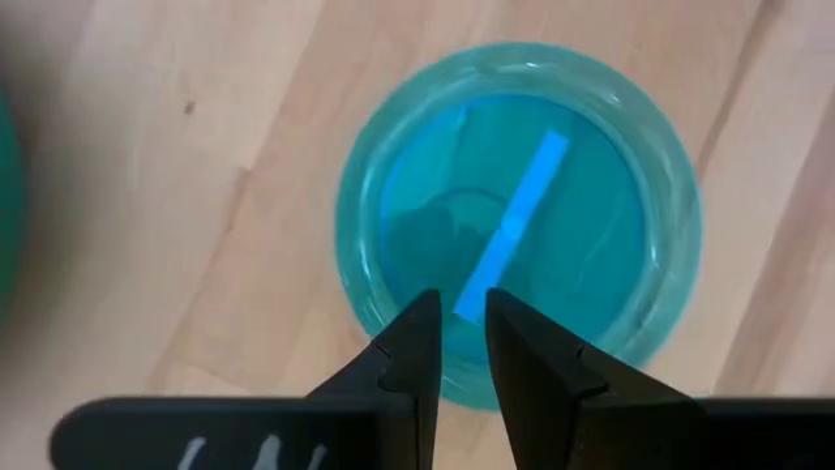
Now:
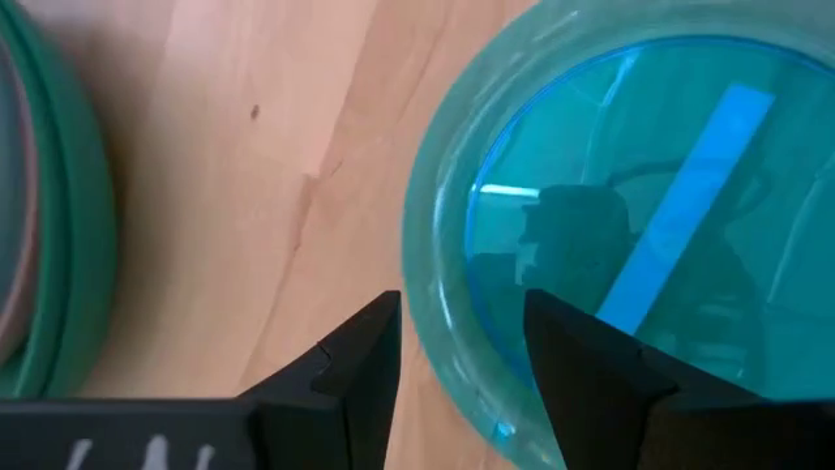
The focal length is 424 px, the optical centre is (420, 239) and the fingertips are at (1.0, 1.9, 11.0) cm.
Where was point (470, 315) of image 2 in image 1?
[381, 278]
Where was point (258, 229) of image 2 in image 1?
[192, 210]
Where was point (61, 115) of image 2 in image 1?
out of view
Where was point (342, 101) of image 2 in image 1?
[277, 108]
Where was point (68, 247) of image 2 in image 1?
out of view
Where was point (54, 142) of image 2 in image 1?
out of view
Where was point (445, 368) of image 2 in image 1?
[362, 309]
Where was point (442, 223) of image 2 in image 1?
[361, 210]
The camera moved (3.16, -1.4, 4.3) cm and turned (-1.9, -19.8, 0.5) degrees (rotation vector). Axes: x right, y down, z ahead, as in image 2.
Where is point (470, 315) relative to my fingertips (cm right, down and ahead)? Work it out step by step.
In image 1: (381, 278)
Lens distortion: small
With the camera's turn undone = (381, 278) rotated by (1.9, 19.8, -0.5) degrees = (530, 264)
Shift in x = 530 - 470 = 60 px
Pixels from centre = 530 - 420 = 110 px
Depth = (focal length * move right - pixels from centre * move ahead) / shift = (424 * 3.16 - 110 * 4.3) / 60 = (1339.84 - 473) / 60 = 866.84 / 60 = 14.4 cm
Right of the camera = (x - centre x) * depth / focal length = (470 - 420) * 14.4 / 424 = 1.7 cm
Down from the camera = (y - centre y) * depth / focal length = (315 - 239) * 14.4 / 424 = 2.6 cm
Offset = (right, down, depth) - fingertips = (1.7, 2.6, 14.4) - (1.0, 1.9, 11.0) = (0.7, 0.7, 3.4) cm
Between the fingers? no
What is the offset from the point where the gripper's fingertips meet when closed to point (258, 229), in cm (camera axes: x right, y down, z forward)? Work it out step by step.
In image 1: (192, 210)
Lens distortion: small
With the camera's turn undone = (192, 210) rotated by (1.9, 19.8, -0.5) degrees = (356, 201)
Shift in x = 356 - 258 = 98 px
Pixels from centre = 356 - 420 = -64 px
Depth = (focal length * move right - pixels from centre * move ahead) / shift = (424 * 3.16 - (-64) * 4.3) / 98 = (1339.84 - (-275.2)) / 98 = 1615.04 / 98 = 16.5 cm
Right of the camera = (x - centre x) * depth / focal length = (258 - 420) * 16.5 / 424 = -6.3 cm
Down from the camera = (y - centre y) * depth / focal length = (229 - 239) * 16.5 / 424 = -0.4 cm
Offset = (right, down, depth) - fingertips = (-6.3, -0.4, 16.5) - (1.0, 1.9, 11.0) = (-7.3, -2.3, 5.5) cm
Between the fingers? no
